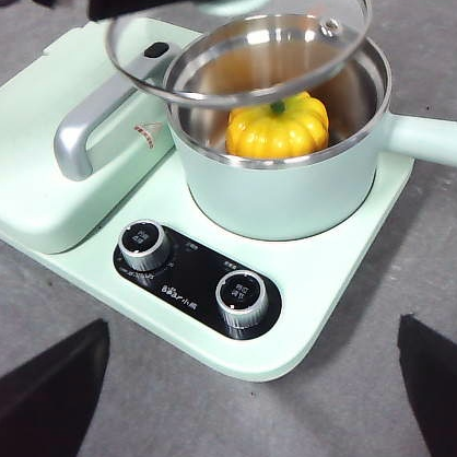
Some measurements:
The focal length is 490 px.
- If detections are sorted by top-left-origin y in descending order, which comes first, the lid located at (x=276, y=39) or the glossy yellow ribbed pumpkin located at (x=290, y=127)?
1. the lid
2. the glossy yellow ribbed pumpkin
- 2
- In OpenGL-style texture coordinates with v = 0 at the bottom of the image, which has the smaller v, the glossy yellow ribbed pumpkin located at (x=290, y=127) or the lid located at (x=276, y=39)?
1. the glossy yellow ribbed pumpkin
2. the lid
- 1
